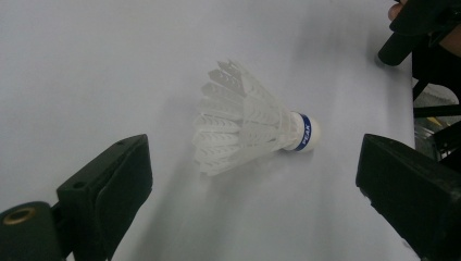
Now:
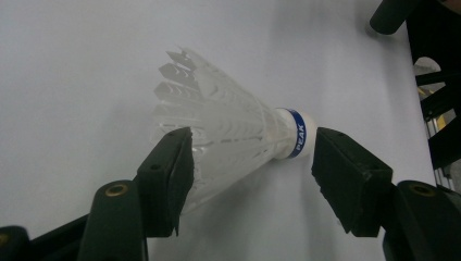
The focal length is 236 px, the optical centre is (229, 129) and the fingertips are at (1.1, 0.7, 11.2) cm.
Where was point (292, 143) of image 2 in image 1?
[299, 138]
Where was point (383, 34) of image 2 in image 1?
[389, 65]
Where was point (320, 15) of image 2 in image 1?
[336, 43]
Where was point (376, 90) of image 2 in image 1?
[377, 110]
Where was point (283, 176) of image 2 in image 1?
[290, 165]
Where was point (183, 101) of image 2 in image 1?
[221, 98]
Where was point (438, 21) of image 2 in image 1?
[440, 59]
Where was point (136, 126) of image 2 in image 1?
[183, 113]
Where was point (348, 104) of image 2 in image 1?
[351, 118]
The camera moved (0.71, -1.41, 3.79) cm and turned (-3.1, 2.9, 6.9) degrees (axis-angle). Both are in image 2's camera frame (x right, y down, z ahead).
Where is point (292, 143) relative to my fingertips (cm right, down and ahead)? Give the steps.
Match in image 1: (299, 138)
Lens distortion: small
Without the rotation = (299, 138) rotated by (3.1, -2.9, -6.9) degrees = (286, 118)
Parallax in y = 118 − 143 = -25 px
Pixels from centre = 118 − 129 = -11 px
Depth = (focal length × move down − pixels from centre × move ahead) ÷ parallax = (236 × (-1.41) − (-11) × 3.79) ÷ (-25) = (-332.76 − (-41.69)) ÷ (-25) = -291.07 ÷ (-25) = 11.6 cm
Right of the camera = (x − centre x) × depth ÷ focal length = (292 − 229) × 11.6 ÷ 236 = 3.1 cm
Down from the camera = (y − centre y) × depth ÷ focal length = (143 − 129) × 11.6 ÷ 236 = 0.7 cm
From the fingertips = (right, down, depth) − fingertips = (3.1, 0.7, 11.6) − (1.1, 0.7, 11.2) = (2.0, 0.0, 0.4) cm
Between the fingers? maybe
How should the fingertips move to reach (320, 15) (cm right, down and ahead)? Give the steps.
Match in image 1: (336, 43)
Lens distortion: small
Without the rotation = (336, 43) rotated by (3.1, -2.9, -6.9) degrees = (312, 19)
Parallax in x = 312 − 320 = -8 px, too small to triangulate
Depth ≈ 20.9 cm
Right of the camera = (x − centre x) × depth ÷ focal length = (320 − 229) × 20.9 ÷ 236 = 8.1 cm
Down from the camera = (y − centre y) × depth ÷ focal length = (15 − 129) × 20.9 ÷ 236 = -10.1 cm
From the fingertips = (right, down, depth) − fingertips = (8.1, -10.1, 20.9) − (1.1, 0.7, 11.2) = (7.0, -10.8, 9.7) cm
Between the fingers? no
